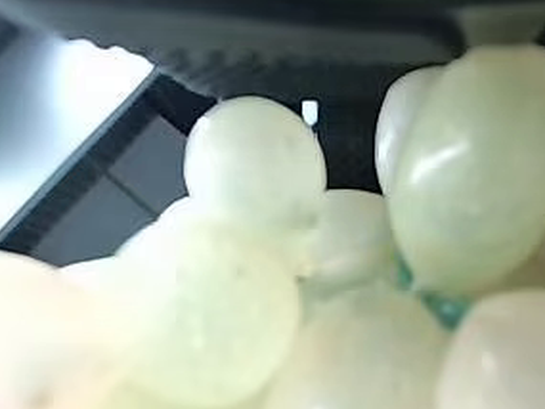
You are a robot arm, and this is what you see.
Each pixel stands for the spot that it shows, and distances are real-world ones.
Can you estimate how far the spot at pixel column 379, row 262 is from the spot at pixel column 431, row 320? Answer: about 1.9 cm
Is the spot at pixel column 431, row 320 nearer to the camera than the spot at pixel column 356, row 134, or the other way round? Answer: the spot at pixel column 431, row 320
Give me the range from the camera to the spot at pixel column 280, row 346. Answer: about 7.4 cm
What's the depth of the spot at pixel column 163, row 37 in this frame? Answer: about 6.4 cm
